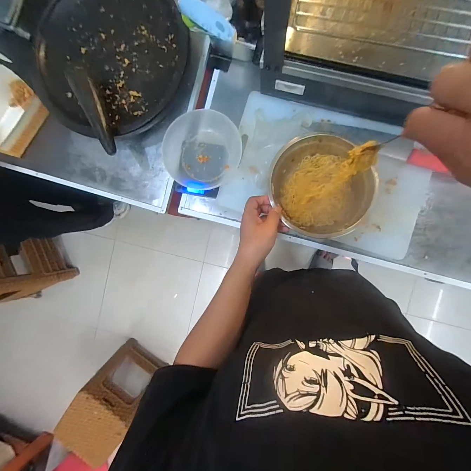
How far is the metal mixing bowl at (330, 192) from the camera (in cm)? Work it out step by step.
Edges: (269, 185), (377, 185)
Real size: about 23.0 cm
Apparent size = 377 - 269 = 108 px
Focal length: about 230 px
Distance = focal length * real size / apparent size = 230 * 23.0 / 108 = 49.0 cm
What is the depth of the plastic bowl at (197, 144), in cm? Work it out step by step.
Edges: (201, 109), (201, 190)
Real size: about 18.5 cm
Apparent size = 190 - 109 = 81 px
Distance = focal length * real size / apparent size = 230 * 18.5 / 81 = 52.5 cm
